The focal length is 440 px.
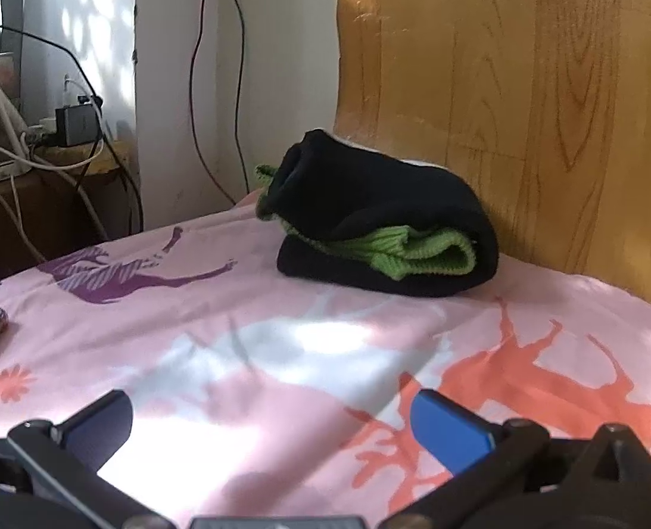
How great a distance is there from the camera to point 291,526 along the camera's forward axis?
0.186 feet

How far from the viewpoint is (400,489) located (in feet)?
0.532

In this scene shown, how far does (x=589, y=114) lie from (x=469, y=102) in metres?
0.133

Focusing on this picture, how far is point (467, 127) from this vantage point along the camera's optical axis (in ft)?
1.485

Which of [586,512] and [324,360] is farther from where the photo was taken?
[324,360]

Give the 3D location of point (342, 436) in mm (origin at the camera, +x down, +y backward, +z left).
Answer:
(77, -189, -9)

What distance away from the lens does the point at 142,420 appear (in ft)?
0.597

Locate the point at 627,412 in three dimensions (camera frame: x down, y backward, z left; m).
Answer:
(0.084, -0.211, -0.184)

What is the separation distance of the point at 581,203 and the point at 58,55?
0.742 meters

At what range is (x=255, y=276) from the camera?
328mm

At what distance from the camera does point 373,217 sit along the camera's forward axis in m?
0.323

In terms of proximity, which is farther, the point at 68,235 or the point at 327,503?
the point at 68,235

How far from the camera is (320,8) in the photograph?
19.28 inches

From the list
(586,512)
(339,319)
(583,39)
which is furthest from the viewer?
(583,39)

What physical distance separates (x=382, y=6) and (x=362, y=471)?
1.562 ft

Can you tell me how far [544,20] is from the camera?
0.366 meters

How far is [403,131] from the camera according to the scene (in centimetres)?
49.3

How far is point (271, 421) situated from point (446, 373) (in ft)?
0.341

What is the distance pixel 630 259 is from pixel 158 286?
451 millimetres

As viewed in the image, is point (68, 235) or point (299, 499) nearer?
point (299, 499)

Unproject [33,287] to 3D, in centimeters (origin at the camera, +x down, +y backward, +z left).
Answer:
(1.4, -27.0, 20.9)

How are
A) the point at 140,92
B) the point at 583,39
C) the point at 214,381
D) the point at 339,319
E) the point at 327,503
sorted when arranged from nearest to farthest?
the point at 327,503
the point at 214,381
the point at 339,319
the point at 583,39
the point at 140,92

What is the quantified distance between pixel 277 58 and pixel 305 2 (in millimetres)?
87
